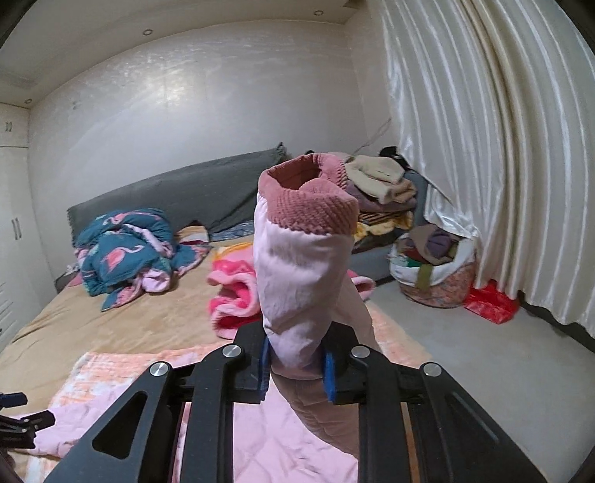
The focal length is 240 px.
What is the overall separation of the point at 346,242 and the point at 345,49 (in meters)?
2.886

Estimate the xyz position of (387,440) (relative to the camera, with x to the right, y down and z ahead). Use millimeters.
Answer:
(23, 49, 40)

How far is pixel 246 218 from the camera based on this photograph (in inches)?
74.73

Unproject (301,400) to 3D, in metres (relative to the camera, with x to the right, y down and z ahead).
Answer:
(0.002, 0.074, 0.094)

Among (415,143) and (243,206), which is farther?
(243,206)

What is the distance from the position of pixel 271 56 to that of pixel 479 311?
8.900 feet

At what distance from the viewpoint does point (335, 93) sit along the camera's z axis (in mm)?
2071

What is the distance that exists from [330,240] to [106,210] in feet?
7.562

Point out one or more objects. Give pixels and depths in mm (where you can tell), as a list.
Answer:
- sleeve (301, 279): 75 mm
- full laundry bag (436, 272): 1147 mm
- curtain (492, 147)

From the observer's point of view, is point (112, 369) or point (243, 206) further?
point (243, 206)

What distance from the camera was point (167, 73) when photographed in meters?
1.621

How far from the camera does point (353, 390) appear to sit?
65 mm

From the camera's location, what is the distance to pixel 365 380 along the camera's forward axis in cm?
6.7

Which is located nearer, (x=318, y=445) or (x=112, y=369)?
(x=318, y=445)

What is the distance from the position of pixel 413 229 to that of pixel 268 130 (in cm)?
151.2

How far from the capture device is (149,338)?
2.106 ft

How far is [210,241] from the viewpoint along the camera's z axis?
1.694 m

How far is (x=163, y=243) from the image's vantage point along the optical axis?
4.122ft
